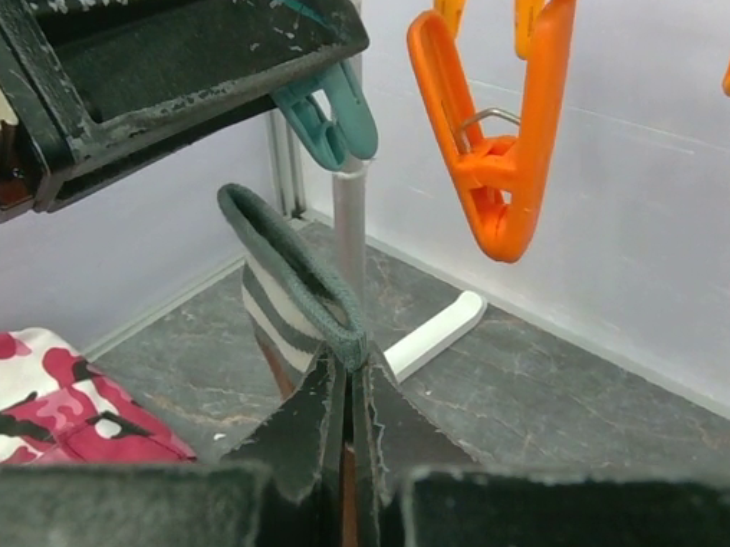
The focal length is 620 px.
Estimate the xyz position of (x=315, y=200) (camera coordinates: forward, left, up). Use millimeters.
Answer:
(893, 72, 105)

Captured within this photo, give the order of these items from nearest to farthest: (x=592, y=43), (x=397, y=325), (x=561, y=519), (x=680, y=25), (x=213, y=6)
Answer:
1. (x=561, y=519)
2. (x=213, y=6)
3. (x=680, y=25)
4. (x=592, y=43)
5. (x=397, y=325)

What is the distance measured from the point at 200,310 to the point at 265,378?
0.450 ft

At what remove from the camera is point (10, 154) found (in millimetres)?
99

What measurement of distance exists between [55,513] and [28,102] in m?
0.08

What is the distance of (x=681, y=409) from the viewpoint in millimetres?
592

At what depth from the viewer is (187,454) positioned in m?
0.54

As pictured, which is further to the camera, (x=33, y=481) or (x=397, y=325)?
(x=397, y=325)

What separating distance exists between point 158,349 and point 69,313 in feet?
0.42

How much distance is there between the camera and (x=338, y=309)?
0.14 m

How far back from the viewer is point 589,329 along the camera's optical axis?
2.191 ft

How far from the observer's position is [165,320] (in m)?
0.71

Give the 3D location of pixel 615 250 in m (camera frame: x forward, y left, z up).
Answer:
(0.614, -0.247, 0.023)

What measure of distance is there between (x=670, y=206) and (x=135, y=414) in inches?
20.61

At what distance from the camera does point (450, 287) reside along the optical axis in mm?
745

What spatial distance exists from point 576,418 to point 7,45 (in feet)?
1.91

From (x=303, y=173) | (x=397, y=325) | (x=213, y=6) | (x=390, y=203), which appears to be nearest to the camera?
(x=213, y=6)

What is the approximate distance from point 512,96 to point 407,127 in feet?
0.48

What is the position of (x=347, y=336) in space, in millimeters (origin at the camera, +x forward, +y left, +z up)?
(133, 4, -14)

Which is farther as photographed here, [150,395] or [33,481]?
[150,395]

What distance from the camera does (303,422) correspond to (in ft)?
0.30

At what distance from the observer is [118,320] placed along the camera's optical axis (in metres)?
0.75

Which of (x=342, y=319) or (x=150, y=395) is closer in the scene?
(x=342, y=319)
